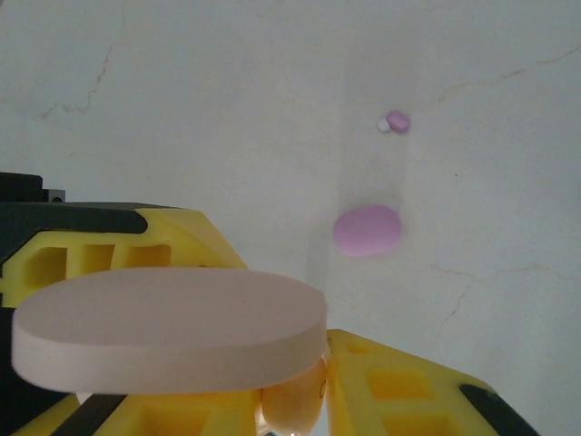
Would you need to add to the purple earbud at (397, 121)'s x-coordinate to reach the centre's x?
no
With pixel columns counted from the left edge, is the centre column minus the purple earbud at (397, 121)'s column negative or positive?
negative
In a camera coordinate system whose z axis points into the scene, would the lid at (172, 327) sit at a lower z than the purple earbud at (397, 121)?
yes
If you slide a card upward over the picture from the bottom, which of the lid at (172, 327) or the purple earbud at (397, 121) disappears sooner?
the lid
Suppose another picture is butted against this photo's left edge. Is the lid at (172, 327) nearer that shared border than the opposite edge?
yes
